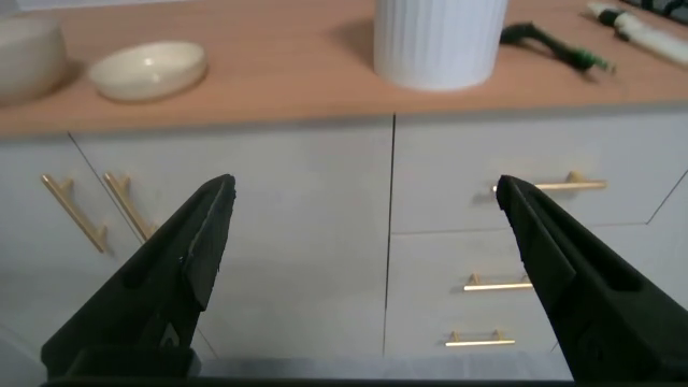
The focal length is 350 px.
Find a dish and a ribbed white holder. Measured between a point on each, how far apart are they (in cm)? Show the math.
Dish: at (148, 69), depth: about 44.9 cm
Ribbed white holder: at (439, 41), depth: about 34.4 cm
Offset in the image plane: about 34.4 cm
Depth offset = 44.9 - 34.4 = 10.5 cm
Straight-line distance = sqrt(offset in the image plane^2 + depth offset^2) = sqrt(34.4^2 + 10.5^2) = 36.0 cm
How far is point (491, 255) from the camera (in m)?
0.56
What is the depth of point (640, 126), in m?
0.40
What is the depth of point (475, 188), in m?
0.47
